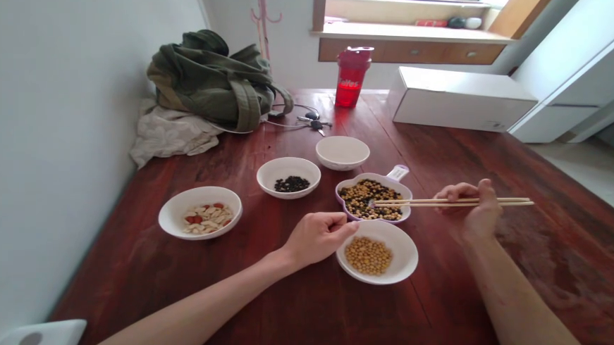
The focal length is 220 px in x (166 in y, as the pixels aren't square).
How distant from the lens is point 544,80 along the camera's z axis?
159.1 centimetres

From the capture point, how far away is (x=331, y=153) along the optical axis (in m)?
0.478

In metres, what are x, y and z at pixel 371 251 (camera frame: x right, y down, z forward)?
(0.105, 0.170, 0.347)

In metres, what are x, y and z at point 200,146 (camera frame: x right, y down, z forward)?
(-0.249, -0.077, 0.541)

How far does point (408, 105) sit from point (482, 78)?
30.4cm

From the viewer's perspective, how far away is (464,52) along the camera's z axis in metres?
1.732

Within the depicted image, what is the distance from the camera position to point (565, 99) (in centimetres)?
159.5

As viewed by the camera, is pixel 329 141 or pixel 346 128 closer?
pixel 329 141

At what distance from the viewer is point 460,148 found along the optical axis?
1.961 ft

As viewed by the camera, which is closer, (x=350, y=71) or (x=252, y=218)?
(x=252, y=218)

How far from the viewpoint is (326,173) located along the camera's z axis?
491 millimetres

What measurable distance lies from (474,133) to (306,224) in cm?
66.6

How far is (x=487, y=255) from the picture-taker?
0.941ft

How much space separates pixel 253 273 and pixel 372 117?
648 millimetres

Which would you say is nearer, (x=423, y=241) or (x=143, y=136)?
(x=423, y=241)

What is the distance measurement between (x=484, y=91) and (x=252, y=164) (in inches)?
26.68

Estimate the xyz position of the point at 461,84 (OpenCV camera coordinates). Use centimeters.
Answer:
(43.7, -32.5, 63.3)

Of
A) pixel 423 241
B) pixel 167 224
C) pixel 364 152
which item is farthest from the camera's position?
pixel 364 152

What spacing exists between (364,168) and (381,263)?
0.274 metres

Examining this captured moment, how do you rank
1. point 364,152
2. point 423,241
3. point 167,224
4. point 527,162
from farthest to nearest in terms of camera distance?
point 527,162, point 364,152, point 423,241, point 167,224

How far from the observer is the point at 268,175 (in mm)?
449

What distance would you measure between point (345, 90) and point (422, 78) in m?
0.220

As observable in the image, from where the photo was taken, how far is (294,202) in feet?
1.447
